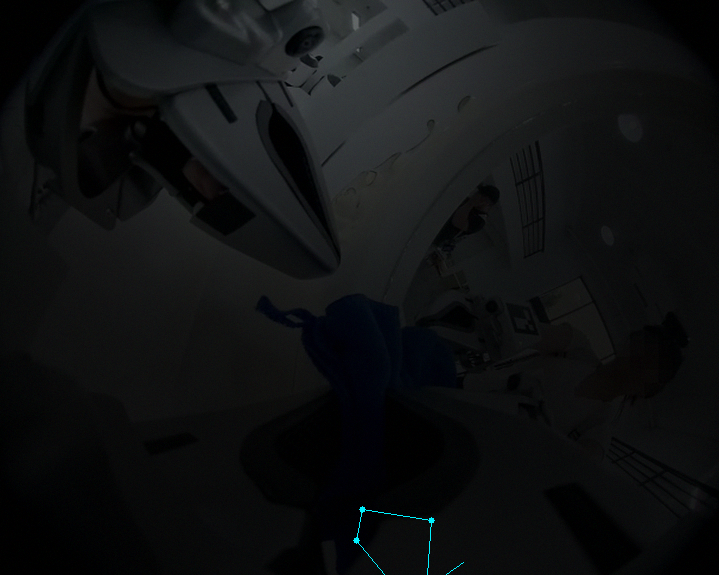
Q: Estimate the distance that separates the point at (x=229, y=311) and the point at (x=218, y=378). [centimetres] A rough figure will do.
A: 7 cm
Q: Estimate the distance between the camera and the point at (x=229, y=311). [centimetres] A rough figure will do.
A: 17 cm
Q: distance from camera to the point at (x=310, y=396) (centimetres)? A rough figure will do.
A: 8 cm
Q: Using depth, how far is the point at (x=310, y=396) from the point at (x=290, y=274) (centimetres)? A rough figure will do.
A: 6 cm
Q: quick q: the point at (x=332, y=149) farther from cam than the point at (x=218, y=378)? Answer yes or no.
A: yes
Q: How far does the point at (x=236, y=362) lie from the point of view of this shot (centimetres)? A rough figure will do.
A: 15 cm
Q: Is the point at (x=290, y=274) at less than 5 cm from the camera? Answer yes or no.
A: no
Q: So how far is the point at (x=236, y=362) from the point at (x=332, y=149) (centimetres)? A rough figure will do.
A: 112 cm
